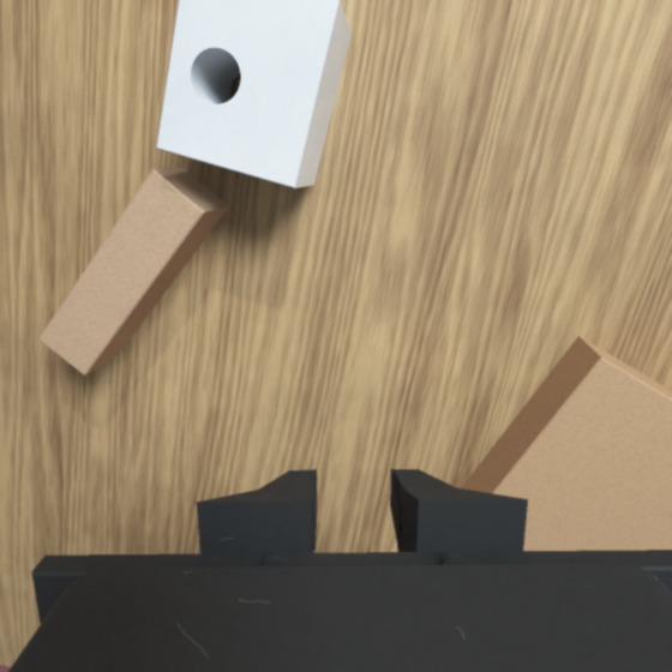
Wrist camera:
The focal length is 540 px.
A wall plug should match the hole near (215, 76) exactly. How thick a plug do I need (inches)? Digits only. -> 0.8
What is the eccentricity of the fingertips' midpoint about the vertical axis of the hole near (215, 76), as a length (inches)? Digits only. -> 5.3
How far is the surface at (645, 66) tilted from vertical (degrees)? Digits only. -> 90
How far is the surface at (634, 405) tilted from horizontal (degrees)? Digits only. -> 0
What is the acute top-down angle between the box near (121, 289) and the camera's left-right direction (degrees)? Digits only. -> 50
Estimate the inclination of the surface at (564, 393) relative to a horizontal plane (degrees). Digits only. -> 89
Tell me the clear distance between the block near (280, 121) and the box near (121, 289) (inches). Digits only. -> 0.5
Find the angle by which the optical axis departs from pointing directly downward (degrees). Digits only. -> 18
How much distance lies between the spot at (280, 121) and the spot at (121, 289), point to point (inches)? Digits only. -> 4.3
